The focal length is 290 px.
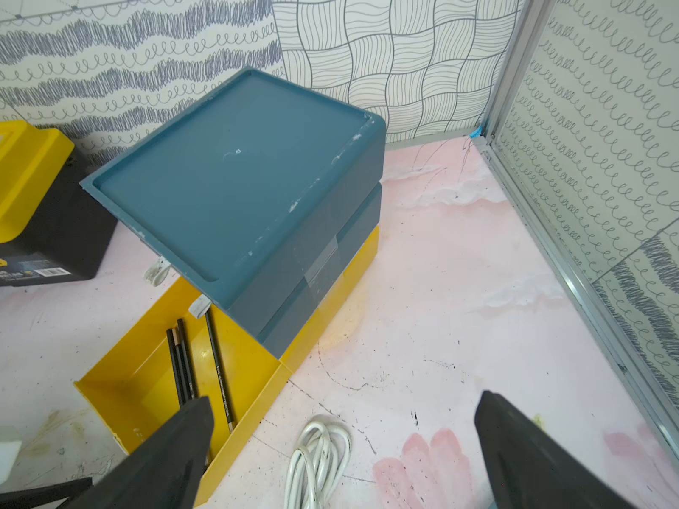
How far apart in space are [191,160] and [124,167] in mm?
60

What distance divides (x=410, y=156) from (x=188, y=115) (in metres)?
0.402

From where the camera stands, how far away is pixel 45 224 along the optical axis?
38.2 centimetres

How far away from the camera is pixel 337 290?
357mm

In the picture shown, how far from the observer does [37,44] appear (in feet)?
1.232

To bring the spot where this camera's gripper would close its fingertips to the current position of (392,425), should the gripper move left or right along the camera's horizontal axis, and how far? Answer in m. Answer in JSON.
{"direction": "right", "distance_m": 0.060}

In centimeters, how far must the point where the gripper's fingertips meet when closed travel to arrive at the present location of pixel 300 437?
27.9

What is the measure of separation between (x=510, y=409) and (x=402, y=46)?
1.701 ft

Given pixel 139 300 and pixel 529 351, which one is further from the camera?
pixel 139 300

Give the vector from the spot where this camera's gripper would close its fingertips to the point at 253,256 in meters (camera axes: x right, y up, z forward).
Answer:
(-0.059, 0.048, 0.098)

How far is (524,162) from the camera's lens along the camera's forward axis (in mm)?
545

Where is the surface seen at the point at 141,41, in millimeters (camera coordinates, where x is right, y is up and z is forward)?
(-276, 277, 393)

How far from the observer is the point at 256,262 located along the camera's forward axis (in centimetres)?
19.4

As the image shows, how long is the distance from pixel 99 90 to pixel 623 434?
0.803m

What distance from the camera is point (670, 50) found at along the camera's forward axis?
11.58 inches

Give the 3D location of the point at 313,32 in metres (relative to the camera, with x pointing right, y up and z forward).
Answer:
(-0.039, 0.308, 0.419)

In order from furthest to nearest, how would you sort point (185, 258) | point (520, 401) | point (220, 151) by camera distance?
point (520, 401), point (220, 151), point (185, 258)

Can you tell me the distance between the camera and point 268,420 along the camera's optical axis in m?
0.348

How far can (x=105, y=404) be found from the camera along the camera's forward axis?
0.323 m

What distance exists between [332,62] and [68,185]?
0.436m

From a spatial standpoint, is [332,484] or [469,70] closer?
[332,484]

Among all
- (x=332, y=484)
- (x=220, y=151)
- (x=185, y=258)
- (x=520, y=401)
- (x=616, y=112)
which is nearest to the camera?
(x=185, y=258)

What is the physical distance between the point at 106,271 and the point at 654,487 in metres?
0.752

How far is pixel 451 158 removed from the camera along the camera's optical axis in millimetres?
543

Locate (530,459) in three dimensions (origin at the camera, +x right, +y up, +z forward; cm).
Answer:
(4.7, -4.7, 7.1)

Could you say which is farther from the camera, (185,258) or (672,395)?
(672,395)

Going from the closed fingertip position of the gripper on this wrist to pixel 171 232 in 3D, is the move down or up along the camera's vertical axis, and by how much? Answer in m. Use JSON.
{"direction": "up", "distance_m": 0.064}
